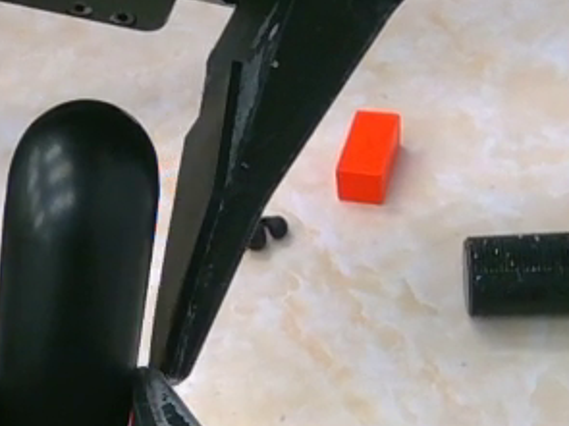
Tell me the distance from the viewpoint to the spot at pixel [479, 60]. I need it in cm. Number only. 57.0
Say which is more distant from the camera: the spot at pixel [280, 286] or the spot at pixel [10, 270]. spot at pixel [280, 286]
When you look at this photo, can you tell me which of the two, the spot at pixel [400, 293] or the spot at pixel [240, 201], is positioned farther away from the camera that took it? spot at pixel [400, 293]
